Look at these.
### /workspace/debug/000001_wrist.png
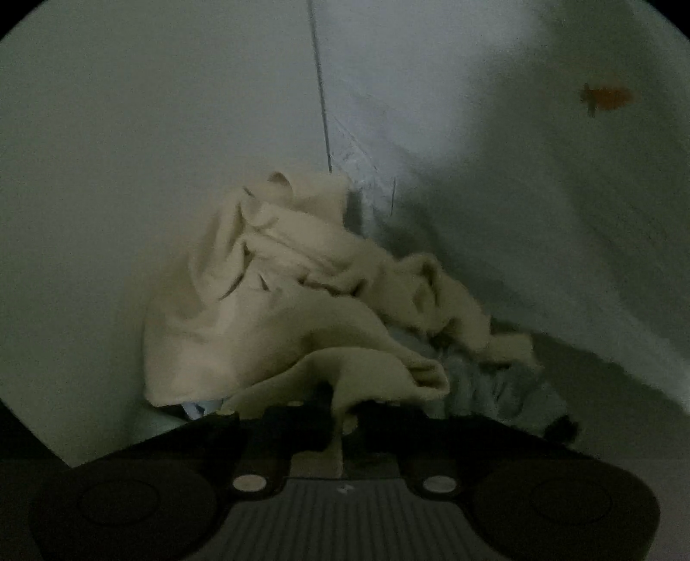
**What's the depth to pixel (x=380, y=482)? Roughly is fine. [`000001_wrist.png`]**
about 6 cm

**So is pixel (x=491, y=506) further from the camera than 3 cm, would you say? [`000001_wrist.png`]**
yes

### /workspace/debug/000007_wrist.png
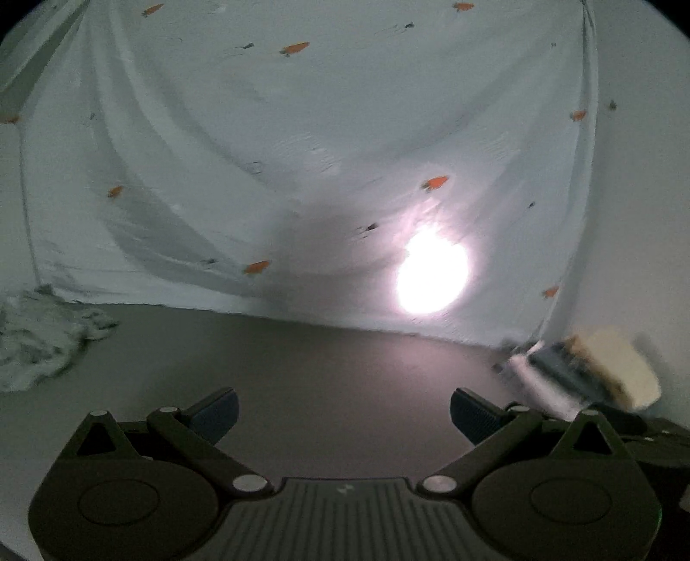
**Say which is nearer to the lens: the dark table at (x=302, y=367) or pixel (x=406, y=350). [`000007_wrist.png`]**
the dark table at (x=302, y=367)

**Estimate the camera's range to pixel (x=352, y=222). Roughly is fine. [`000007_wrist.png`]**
about 74 cm

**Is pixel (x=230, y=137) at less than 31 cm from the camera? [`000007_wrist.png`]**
no

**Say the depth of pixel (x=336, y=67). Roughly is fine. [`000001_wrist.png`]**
about 27 cm

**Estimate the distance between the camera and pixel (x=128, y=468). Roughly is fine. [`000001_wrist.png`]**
about 6 cm

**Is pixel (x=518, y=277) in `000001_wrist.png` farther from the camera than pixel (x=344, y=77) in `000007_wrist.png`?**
no

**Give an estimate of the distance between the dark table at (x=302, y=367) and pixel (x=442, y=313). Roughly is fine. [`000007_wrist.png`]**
about 43 cm

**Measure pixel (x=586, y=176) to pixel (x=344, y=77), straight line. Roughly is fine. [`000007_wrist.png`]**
about 75 cm

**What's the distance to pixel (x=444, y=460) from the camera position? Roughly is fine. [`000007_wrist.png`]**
about 48 cm

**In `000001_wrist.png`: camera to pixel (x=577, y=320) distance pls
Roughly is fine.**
about 34 cm

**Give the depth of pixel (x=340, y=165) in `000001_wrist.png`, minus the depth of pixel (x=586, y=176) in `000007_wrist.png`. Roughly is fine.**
-37 cm

